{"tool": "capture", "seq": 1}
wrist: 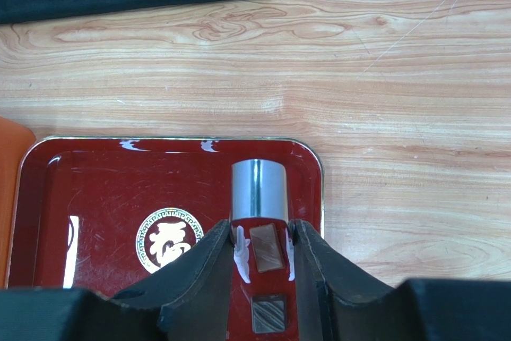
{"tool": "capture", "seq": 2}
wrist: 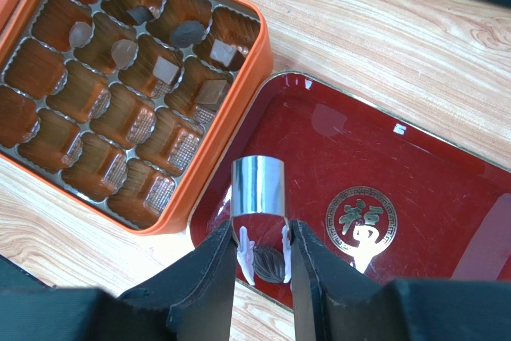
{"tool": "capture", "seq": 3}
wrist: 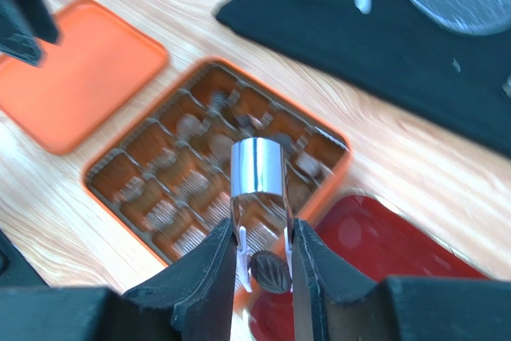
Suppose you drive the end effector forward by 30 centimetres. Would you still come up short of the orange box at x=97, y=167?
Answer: no
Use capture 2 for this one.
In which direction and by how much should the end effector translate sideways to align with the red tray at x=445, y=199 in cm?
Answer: Roughly 14.3 centimetres to the right for the red tray at x=445, y=199.
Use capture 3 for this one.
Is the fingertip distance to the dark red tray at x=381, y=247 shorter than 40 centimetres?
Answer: yes
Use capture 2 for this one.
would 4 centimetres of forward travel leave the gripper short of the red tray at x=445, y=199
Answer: yes
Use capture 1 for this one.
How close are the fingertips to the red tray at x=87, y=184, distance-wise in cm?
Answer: Around 19.8 centimetres, I'd say.
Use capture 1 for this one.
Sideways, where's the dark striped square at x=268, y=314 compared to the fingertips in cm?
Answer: 0.6 centimetres to the right.
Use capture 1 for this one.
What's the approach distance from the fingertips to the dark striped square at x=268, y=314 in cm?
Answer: The dark striped square at x=268, y=314: 0.8 centimetres.
